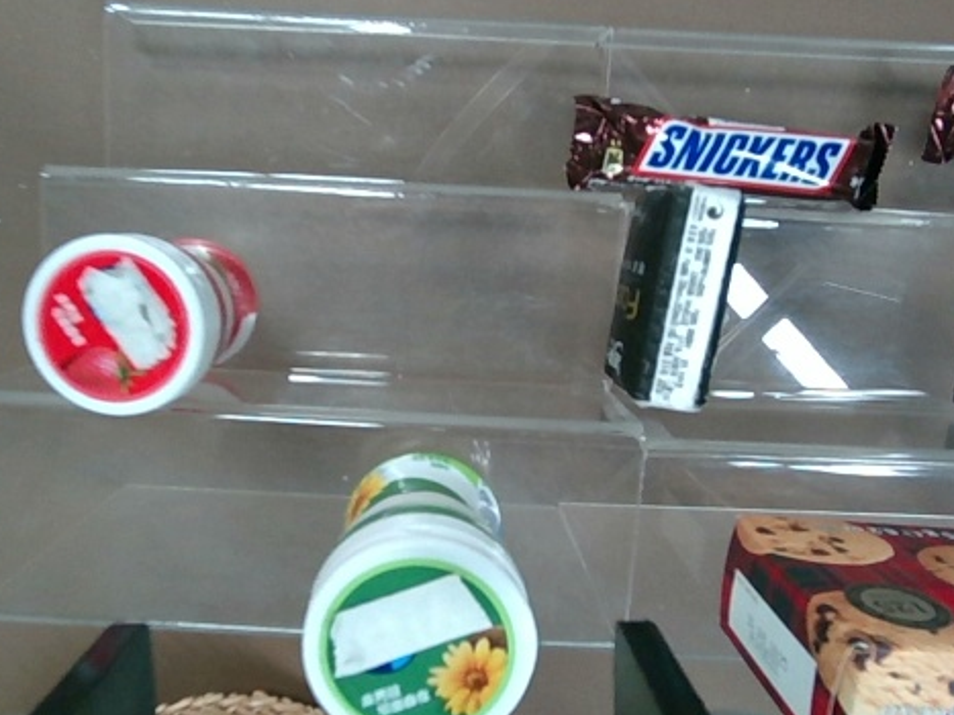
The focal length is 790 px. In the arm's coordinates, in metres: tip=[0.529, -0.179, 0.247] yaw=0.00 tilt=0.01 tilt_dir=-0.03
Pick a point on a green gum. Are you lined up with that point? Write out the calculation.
Green gum: pixel (421, 628)
Where the gripper would land: (393, 577)
Error right in the image: about 0.006 m
Error up in the image: about -0.012 m
Image right, in the arm's axes = (cos(yaw), sin(yaw)) = (cos(0.00), sin(0.00)) = (1.000, 0.000)
Image up, in the arm's axes = (-sin(yaw), cos(yaw)) = (0.000, 1.000)
Move = error right * image right + error up * image up = 0.006 * (1.000, 0.000) + (-0.012) * (0.000, 1.000) = (0.006, -0.012) m
Target = tip + move = (0.529, -0.179) + (0.006, -0.012) = (0.535, -0.191) m
Length of the move = sqrt(0.006^2 + (-0.012)^2) = 0.013 m
Lined up (within 0.02 m)? 0.013 < 0.02, so yes
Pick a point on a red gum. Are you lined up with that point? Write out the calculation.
Red gum: pixel (121, 321)
Where the gripper would land: (393, 577)
Error right in the image: about -0.082 m
Error up in the image: about 0.056 m
Image right, in the arm's axes = (cos(yaw), sin(yaw)) = (cos(0.00), sin(0.00)) = (1.000, 0.000)
Image up, in the arm's axes = (-sin(yaw), cos(yaw)) = (0.000, 1.000)
Move = error right * image right + error up * image up = -0.082 * (1.000, 0.000) + 0.056 * (0.000, 1.000) = (-0.082, 0.056) m
Target = tip + move = (0.529, -0.179) + (-0.082, 0.056) = (0.447, -0.123) m
Length of the move = sqrt((-0.082)^2 + 0.056^2) = 0.099 m
Lined up (within 0.02 m)? 0.099 >= 0.02, so no
